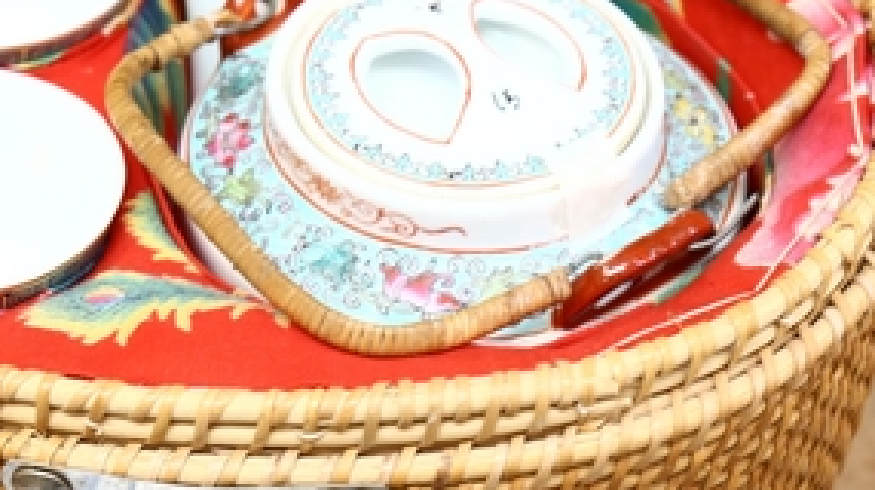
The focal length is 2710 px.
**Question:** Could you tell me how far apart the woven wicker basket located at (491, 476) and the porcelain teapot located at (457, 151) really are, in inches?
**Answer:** The estimated distance from the porcelain teapot located at (457, 151) to the woven wicker basket located at (491, 476) is 3.0 in.

